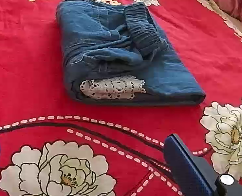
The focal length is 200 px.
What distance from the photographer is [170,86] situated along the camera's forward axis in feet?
0.822

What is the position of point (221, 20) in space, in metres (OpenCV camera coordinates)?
(0.349, -0.244, 0.582)

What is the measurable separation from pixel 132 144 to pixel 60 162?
2.99 inches

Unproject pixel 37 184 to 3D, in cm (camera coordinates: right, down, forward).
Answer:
(-6.7, 7.5, 15.0)

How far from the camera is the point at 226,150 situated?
237 millimetres

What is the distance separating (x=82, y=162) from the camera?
0.578 feet

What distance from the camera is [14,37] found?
0.835 ft

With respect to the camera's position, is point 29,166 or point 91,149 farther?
point 91,149

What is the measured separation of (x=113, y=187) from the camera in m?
0.172

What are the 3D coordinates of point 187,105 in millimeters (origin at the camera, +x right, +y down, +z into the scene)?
(91, 11, 264)

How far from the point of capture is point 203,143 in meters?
0.233

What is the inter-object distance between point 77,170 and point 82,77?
3.55 inches

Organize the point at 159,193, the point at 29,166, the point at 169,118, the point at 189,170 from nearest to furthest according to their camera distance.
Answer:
the point at 189,170, the point at 29,166, the point at 159,193, the point at 169,118

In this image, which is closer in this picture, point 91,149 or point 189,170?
point 189,170

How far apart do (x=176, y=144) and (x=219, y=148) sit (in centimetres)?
16.7

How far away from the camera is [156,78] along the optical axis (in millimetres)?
260

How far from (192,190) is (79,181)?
11.0 cm

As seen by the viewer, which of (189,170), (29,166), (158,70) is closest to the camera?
(189,170)

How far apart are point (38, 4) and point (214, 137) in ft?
1.212

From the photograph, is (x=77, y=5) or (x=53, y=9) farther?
(x=53, y=9)

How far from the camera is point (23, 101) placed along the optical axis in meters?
0.193

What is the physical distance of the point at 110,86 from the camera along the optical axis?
8.17 inches

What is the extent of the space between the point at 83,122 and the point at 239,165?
21.8 centimetres
